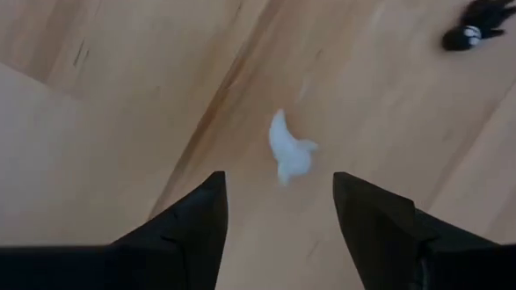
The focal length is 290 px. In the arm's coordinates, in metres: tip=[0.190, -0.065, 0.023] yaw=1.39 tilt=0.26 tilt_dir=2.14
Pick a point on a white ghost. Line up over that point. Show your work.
White ghost: pixel (292, 149)
Going straight down, the gripper lands at: (268, 161)
Error right in the image ~ 0.012 m
Error up in the image ~ 0.005 m
Image right, in the arm's axes = (cos(yaw), sin(yaw)) = (cos(1.39), sin(1.39)) = (0.180, 0.984)
Image up, in the arm's axes = (-sin(yaw), cos(yaw)) = (-0.984, 0.180)
Move = error right * image right + error up * image up = 0.012 * (0.180, 0.984) + 0.005 * (-0.984, 0.180) = (-0.003, 0.013) m
Target = tip + move = (0.190, -0.065) + (-0.003, 0.013) = (0.187, -0.052) m
Distance to move = sqrt((-0.003)**2 + 0.013**2) = 0.013 m
Lined up before moving (within 0.02 m)? 0.013 < 0.02, so yes
